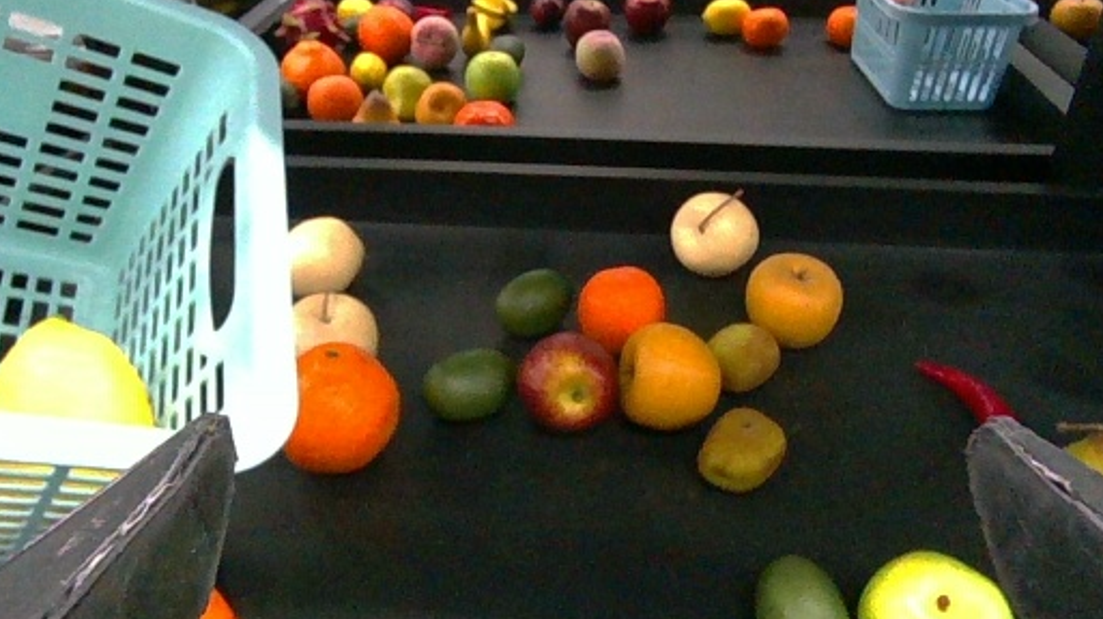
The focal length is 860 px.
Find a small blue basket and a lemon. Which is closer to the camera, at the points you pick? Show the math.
Small blue basket: at (938, 31), depth ≈ 126.7 cm
Lemon: at (69, 370), depth ≈ 41.6 cm
Depths: 41.6 < 126.7
Closer: lemon
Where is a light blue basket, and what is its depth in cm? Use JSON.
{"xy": [54, 117], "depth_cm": 50.3}
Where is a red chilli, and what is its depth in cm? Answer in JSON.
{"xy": [966, 394], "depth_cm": 72.0}
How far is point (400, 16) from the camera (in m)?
1.51
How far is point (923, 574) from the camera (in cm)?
51.5
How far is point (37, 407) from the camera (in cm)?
40.5
